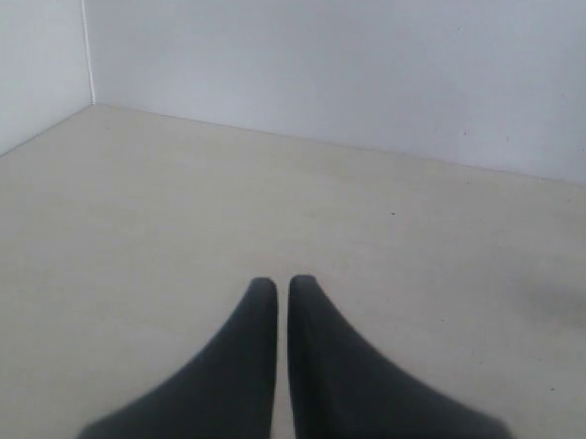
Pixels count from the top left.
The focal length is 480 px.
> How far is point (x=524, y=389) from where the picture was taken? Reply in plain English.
Relative to the camera, point (x=524, y=389) sits at a depth of 0.354 m.
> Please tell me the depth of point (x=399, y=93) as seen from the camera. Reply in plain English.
The camera sees point (x=399, y=93) at a depth of 0.627 m.
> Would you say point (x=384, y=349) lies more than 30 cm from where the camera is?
Yes.
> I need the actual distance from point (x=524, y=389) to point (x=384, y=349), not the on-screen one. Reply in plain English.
Measured in 3D, the distance from point (x=524, y=389) to point (x=384, y=349) is 0.099 m.
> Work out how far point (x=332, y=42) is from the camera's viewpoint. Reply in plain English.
The camera sees point (x=332, y=42) at a depth of 0.607 m.
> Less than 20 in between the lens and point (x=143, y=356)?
Yes.
